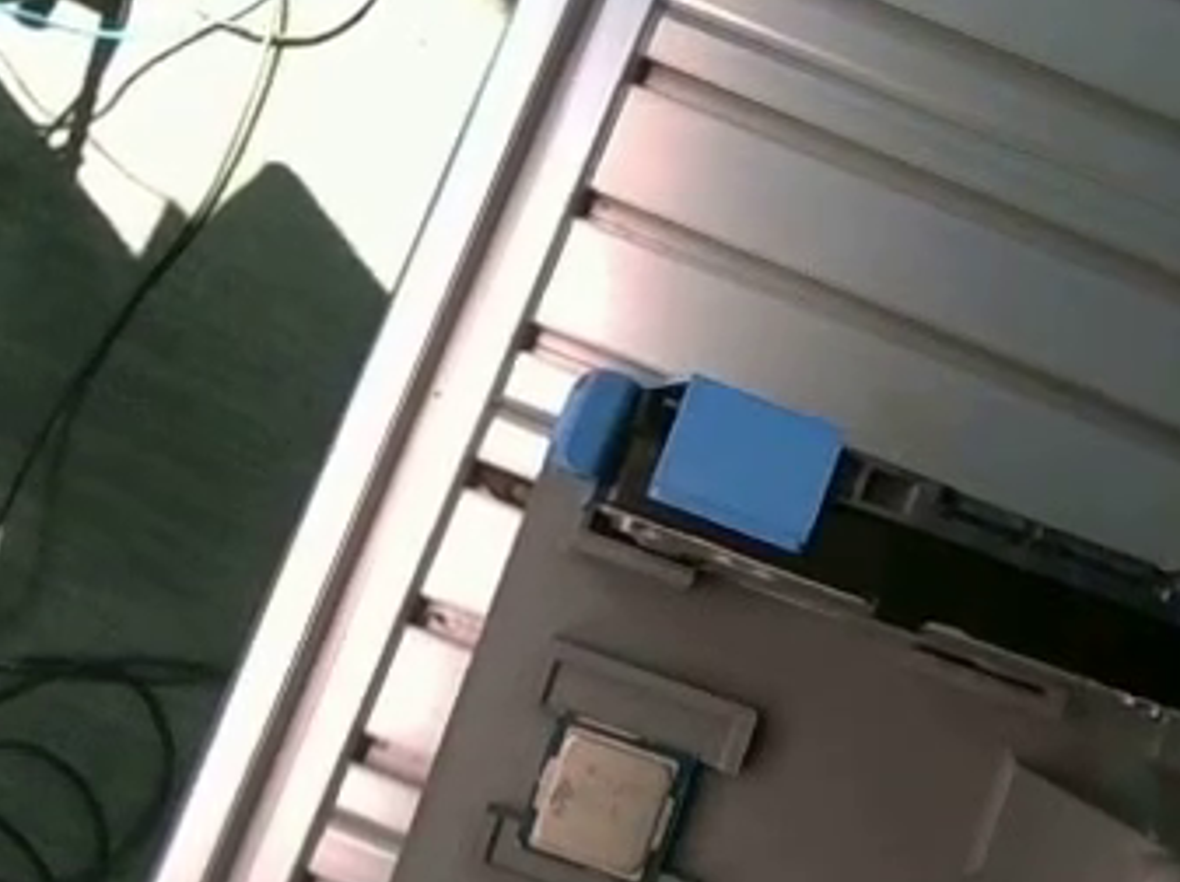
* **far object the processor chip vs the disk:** The processor chip.
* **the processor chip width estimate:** 3.4 centimeters.
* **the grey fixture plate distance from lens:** 36.5 centimeters.
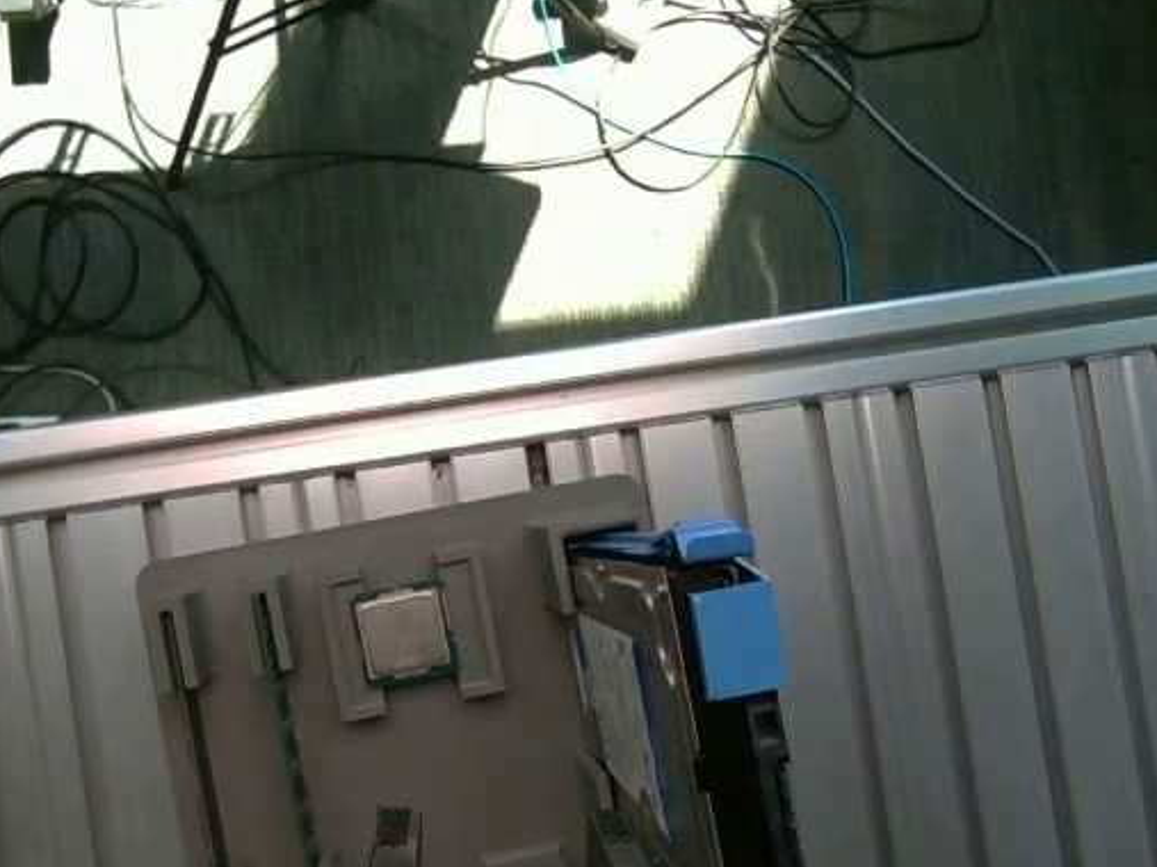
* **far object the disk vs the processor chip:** The processor chip.
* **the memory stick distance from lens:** 34.9 centimeters.
